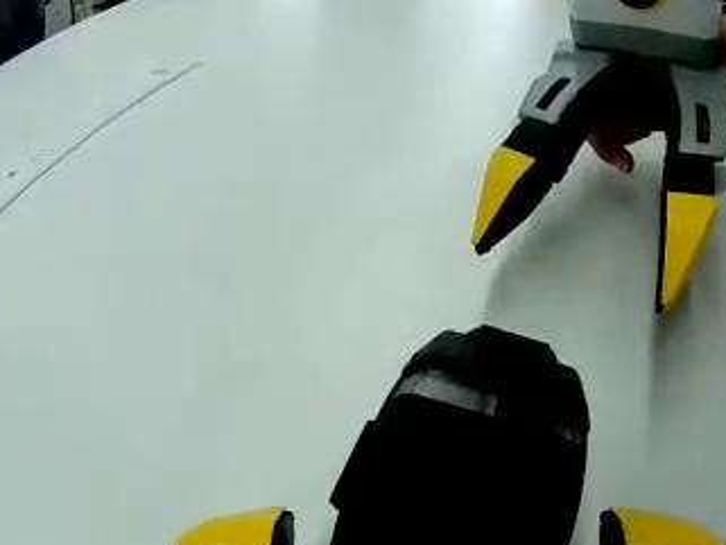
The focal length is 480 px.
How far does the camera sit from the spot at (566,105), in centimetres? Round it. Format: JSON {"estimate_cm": 20}
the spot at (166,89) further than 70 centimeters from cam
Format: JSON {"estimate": false}
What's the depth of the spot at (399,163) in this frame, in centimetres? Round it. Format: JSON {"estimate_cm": 30}
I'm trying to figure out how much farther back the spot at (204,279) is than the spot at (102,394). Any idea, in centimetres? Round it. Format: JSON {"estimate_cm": 5}
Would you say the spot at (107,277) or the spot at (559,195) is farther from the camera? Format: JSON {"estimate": "spot at (559,195)"}
